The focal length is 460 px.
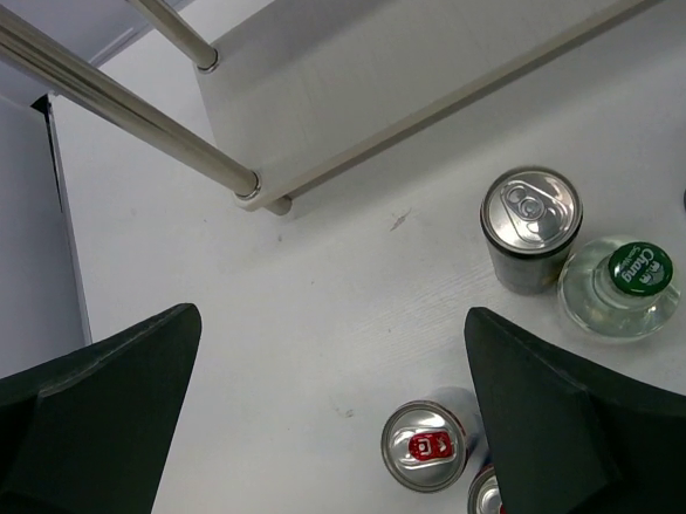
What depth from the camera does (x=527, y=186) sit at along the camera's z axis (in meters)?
0.26

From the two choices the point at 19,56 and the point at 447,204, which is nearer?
the point at 19,56

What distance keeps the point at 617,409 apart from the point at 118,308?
0.57m

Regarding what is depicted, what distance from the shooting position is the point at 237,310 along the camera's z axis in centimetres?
48.6

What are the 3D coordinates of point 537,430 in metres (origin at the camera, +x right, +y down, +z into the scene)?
(0.040, 0.035, 0.091)

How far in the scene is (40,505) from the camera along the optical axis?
0.07 m

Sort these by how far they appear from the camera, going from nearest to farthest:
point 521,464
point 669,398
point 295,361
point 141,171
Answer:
point 669,398
point 521,464
point 295,361
point 141,171

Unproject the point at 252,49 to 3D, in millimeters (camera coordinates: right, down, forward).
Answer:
(-92, -211, 468)

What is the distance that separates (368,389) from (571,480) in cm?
35.0

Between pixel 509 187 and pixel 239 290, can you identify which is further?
pixel 239 290

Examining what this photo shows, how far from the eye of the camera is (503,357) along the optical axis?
0.367 feet

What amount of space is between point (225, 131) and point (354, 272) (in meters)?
0.19

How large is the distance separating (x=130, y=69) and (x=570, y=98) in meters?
0.56

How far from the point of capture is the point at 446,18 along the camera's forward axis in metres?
0.40

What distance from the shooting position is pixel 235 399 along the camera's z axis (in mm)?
465

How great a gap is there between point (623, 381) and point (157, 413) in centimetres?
10.9

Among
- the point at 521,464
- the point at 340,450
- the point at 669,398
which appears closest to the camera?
the point at 669,398

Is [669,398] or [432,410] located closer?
[669,398]

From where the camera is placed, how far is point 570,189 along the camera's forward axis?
256 mm

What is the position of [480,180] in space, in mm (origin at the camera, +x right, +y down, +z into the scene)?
(127, -70, 421)

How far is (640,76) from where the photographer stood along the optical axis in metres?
0.39

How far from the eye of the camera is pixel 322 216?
0.47 m
